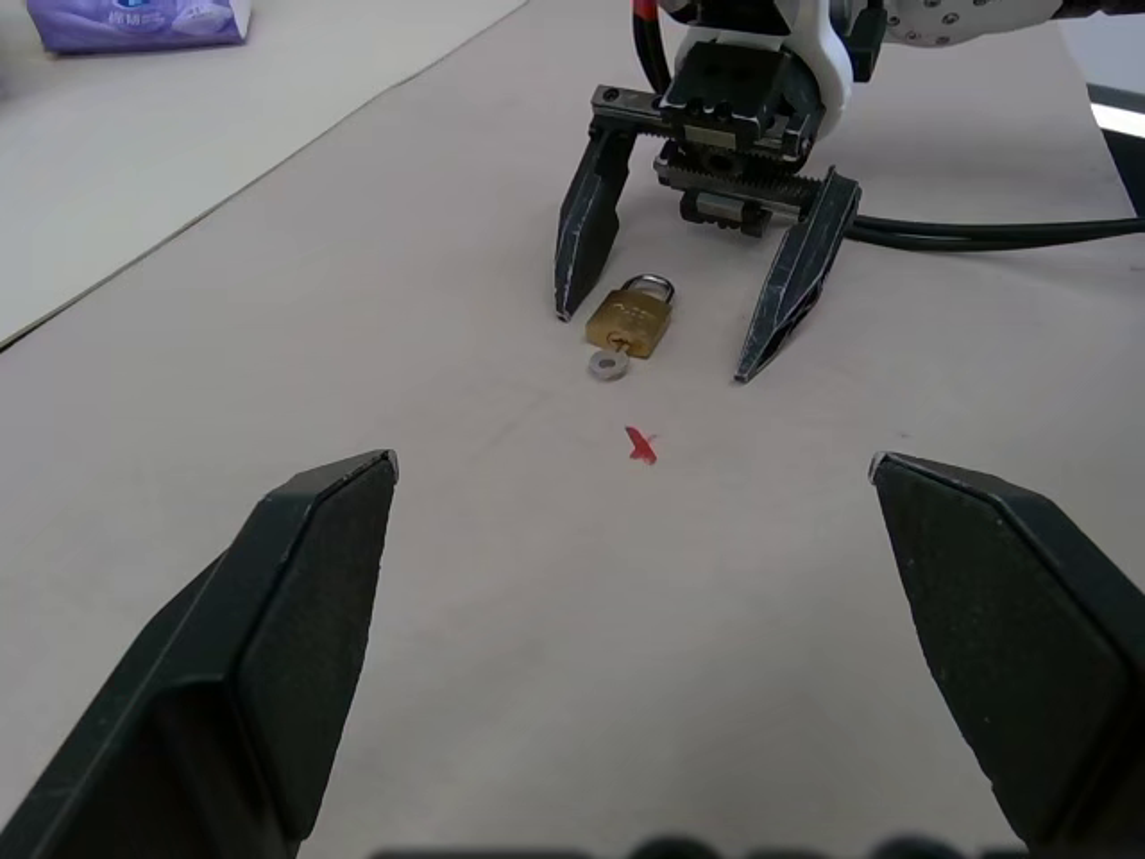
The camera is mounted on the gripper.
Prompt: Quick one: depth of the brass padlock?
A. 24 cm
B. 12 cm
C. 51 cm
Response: A

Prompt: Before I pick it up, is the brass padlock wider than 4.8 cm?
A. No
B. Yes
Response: A

